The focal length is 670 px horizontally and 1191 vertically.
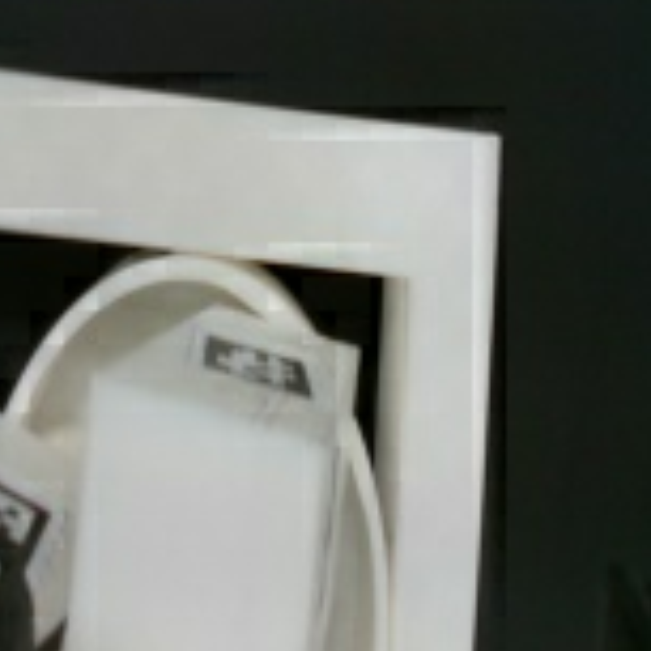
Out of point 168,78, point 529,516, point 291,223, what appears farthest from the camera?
point 529,516

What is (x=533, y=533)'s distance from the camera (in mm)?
203

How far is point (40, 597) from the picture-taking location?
11.6 cm

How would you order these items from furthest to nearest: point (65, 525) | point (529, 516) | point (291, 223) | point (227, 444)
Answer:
point (529, 516)
point (291, 223)
point (65, 525)
point (227, 444)

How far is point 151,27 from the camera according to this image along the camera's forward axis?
0.580ft

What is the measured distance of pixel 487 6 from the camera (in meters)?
0.187

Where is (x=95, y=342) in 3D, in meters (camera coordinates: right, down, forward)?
(-0.058, 0.002, 0.166)

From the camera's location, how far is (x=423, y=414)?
0.165 m

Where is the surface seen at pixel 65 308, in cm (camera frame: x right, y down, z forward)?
(-7.1, -0.3, 18.0)

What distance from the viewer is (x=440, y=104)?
0.188 metres

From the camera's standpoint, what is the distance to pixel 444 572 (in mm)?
170

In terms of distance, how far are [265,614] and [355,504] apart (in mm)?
76

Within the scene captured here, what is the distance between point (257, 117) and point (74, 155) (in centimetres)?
4.2

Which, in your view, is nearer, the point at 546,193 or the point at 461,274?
the point at 461,274

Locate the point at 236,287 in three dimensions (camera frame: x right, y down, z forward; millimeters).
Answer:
(-21, -5, 157)

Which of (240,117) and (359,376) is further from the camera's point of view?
(359,376)

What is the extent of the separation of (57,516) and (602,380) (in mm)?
150

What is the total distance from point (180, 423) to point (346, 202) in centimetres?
7.2

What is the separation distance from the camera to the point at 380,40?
7.27 inches

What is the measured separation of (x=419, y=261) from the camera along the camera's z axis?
0.161 metres

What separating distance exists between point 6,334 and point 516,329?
0.469ft

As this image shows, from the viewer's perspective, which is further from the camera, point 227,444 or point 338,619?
point 338,619

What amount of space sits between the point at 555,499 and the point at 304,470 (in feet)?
0.418
